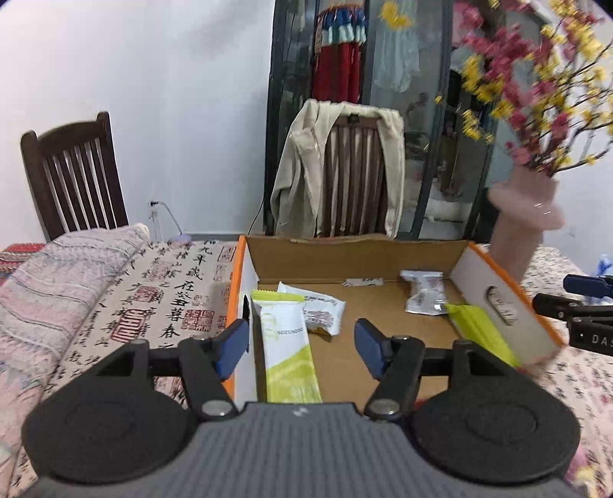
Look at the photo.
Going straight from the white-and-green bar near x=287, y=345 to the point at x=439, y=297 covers 0.200 m.
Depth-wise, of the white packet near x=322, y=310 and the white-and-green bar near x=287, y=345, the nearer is the white-and-green bar.
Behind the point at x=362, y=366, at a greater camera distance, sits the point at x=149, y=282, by 0.083 m.
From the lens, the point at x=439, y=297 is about 0.320 m away.
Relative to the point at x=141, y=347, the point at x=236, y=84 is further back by 1.236 m.
